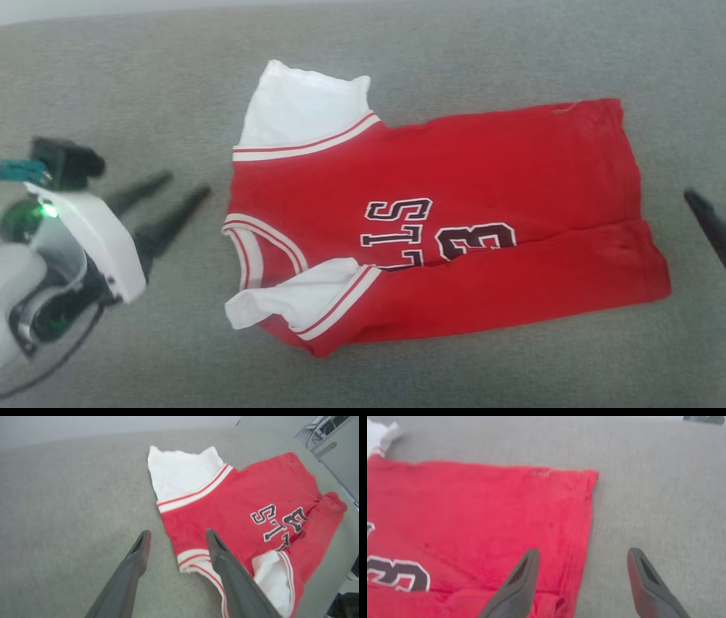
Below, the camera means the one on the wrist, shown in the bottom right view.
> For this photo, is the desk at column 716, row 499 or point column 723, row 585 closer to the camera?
Point column 723, row 585.
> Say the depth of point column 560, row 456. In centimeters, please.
29.6 cm.
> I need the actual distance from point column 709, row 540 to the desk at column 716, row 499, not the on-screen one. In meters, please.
0.059 m.
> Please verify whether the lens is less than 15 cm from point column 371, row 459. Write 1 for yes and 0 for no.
0
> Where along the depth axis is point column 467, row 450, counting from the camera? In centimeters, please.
32.7 cm.
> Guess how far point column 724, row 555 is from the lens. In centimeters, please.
19.2 cm.
